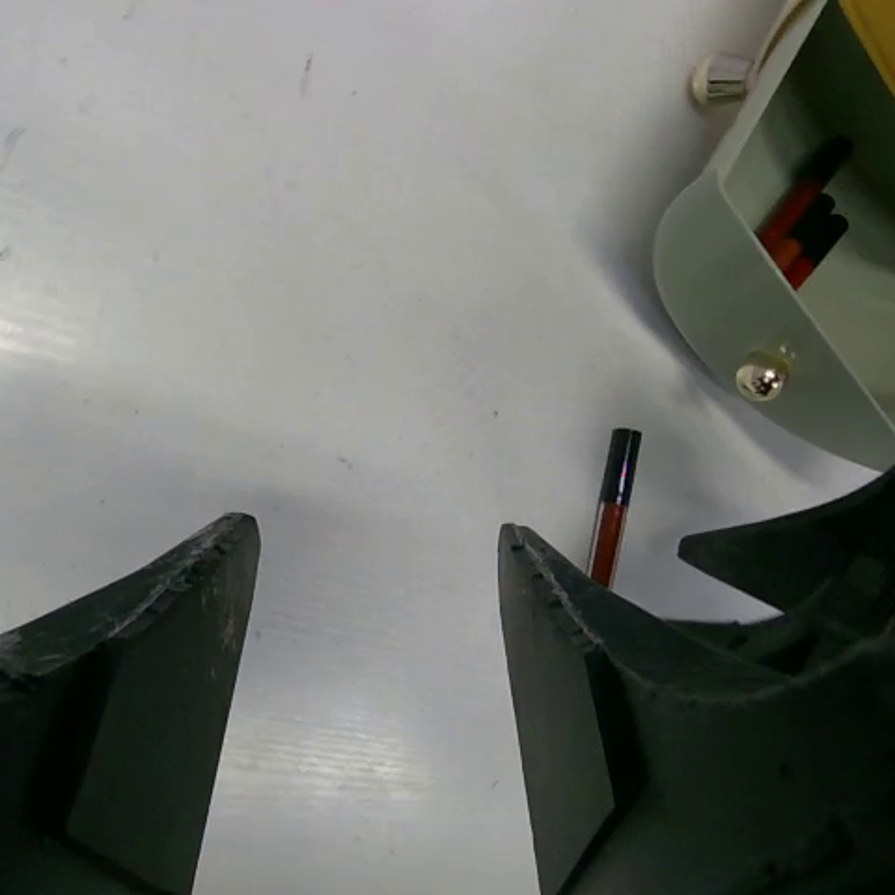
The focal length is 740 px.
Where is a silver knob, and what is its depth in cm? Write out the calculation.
Location: (761, 377)
Edges: (753, 401), (769, 353)
Size in pixels = √((769 − 753)² + (401 − 353)²) = 51 px
Real size ≈ 2.3 cm
Depth = focal length × real size / size in pixels = 740 × 2.3 / 51 = 33.4 cm
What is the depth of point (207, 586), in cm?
11.6
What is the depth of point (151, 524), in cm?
26.6
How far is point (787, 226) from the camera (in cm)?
37.8
